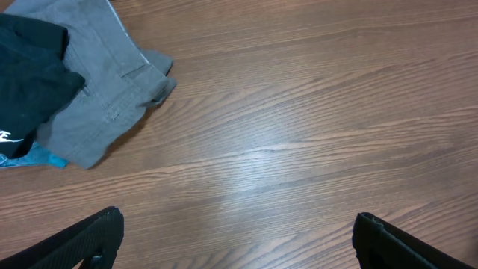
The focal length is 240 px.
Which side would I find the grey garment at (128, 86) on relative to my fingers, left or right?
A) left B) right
A
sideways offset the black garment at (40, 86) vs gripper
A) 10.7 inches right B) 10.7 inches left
B
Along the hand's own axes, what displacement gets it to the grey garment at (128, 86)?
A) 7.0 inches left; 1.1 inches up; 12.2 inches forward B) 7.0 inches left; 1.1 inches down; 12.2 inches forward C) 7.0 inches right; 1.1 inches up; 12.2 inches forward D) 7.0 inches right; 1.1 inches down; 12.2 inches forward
B
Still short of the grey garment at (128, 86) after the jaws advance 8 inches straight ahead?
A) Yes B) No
A
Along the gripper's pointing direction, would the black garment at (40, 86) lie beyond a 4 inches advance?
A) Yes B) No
A
